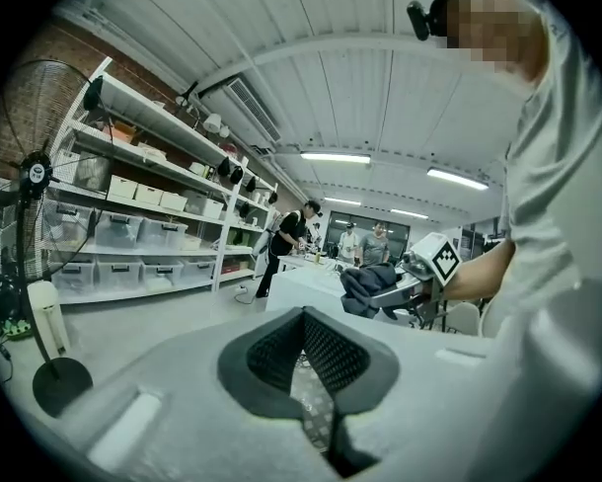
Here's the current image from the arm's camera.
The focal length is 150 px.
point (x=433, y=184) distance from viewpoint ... 256.5 centimeters
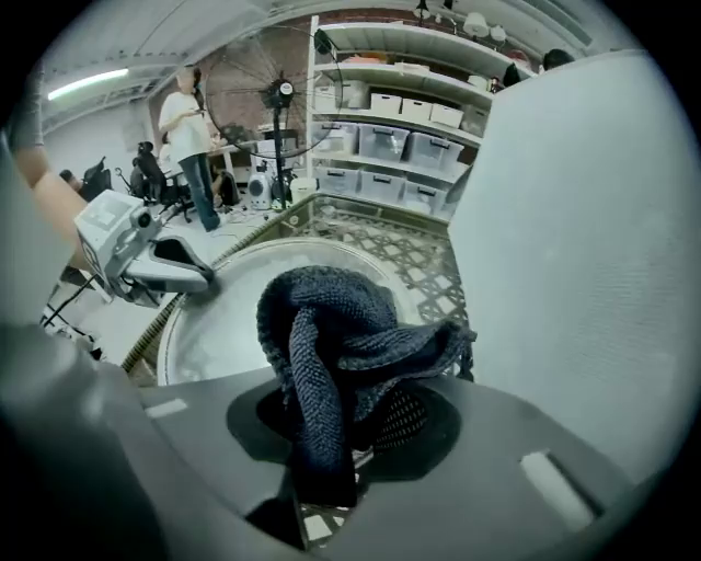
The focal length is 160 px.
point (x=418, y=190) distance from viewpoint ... 134.9 centimeters
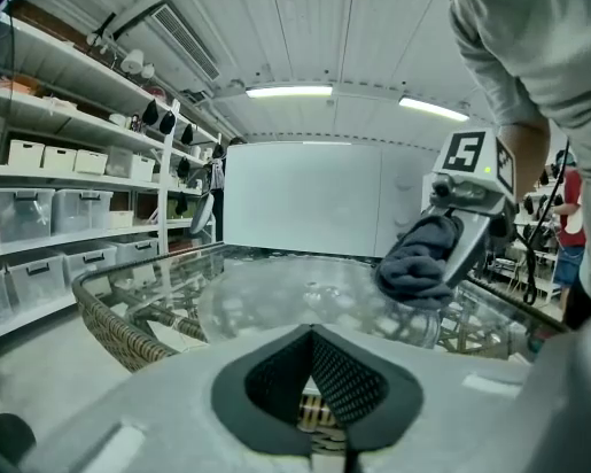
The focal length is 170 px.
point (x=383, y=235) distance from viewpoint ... 34.4 centimeters
